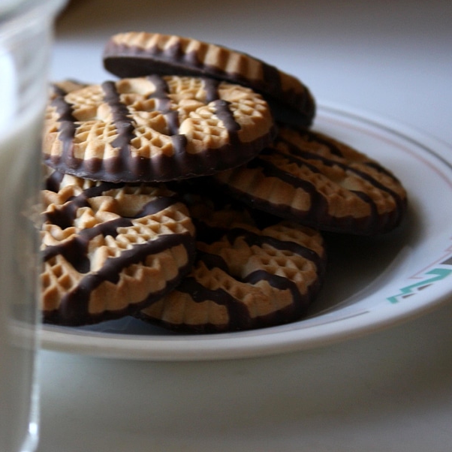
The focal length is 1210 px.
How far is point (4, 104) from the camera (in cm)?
21.8
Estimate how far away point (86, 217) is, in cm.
30.4
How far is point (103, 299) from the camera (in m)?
0.282
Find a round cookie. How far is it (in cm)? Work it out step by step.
Position in the image: (155, 129)
Opposite edges: (44, 136), (272, 122)
Size in the image = sqrt((272 - 44)^2 + (136 - 122)^2) = 228 px
Physical size: about 6.0 cm
Depth = focal length * physical size / size in the image = 1210 * 6.0 / 228 = 31.8 cm
